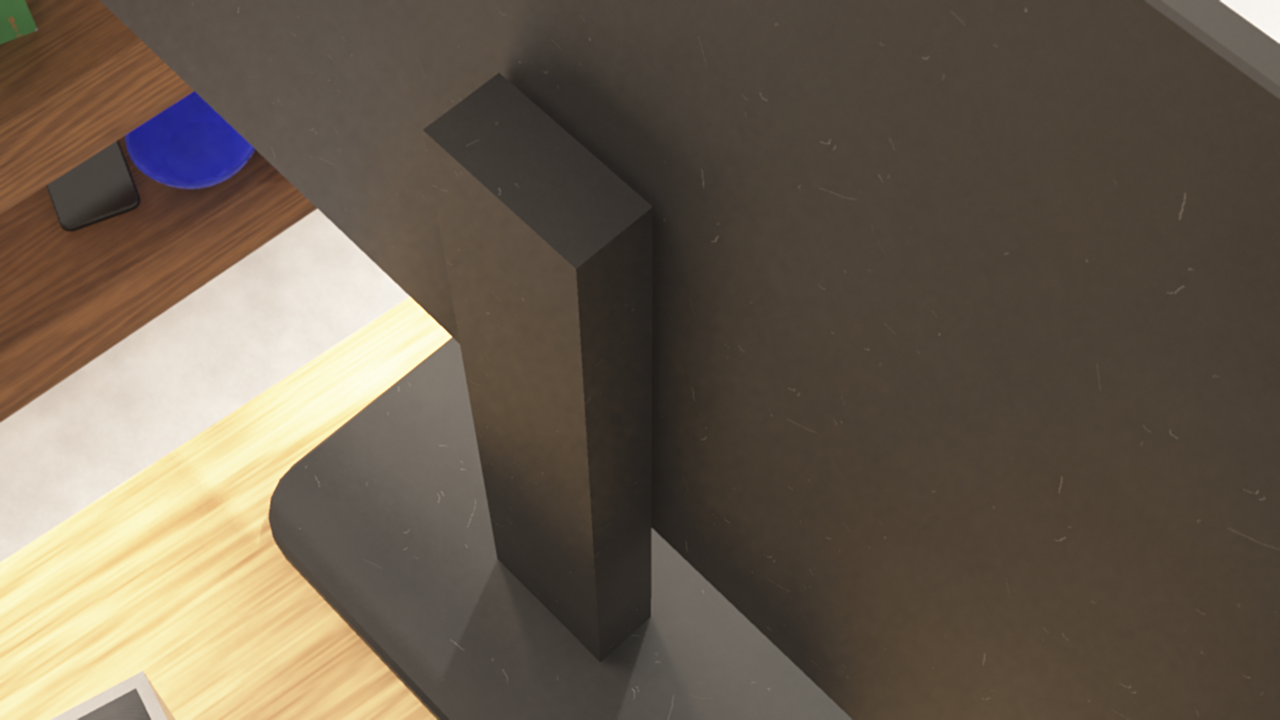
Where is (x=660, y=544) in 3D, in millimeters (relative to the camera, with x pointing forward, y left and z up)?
(719, -8, -68)

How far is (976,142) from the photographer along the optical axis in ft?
1.134

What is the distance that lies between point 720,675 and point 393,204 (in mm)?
205

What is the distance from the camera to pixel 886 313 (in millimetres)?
415

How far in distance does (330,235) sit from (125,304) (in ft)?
0.639

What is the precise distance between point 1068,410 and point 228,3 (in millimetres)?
347

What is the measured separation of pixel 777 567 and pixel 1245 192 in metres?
0.292

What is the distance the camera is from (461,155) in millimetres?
475

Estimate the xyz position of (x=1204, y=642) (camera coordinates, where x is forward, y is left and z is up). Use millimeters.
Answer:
(401, -115, -58)

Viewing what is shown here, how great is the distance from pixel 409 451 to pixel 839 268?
349mm

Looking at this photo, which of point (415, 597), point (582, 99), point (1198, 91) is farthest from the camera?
point (415, 597)

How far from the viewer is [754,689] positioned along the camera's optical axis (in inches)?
27.26

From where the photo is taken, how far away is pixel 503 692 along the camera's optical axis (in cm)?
69.2

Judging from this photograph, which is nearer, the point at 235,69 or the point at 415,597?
the point at 235,69

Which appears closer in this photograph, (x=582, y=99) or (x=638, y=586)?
(x=582, y=99)

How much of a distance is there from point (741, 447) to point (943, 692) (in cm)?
8.7

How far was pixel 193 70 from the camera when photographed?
2.323ft

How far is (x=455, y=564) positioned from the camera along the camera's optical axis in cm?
71.5

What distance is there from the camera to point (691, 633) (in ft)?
2.304

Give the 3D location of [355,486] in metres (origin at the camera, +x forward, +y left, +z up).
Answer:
(0.731, 0.106, -0.047)

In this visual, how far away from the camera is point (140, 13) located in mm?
713

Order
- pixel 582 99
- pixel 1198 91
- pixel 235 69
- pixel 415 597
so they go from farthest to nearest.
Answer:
pixel 415 597
pixel 235 69
pixel 582 99
pixel 1198 91

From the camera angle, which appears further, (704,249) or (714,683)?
(714,683)
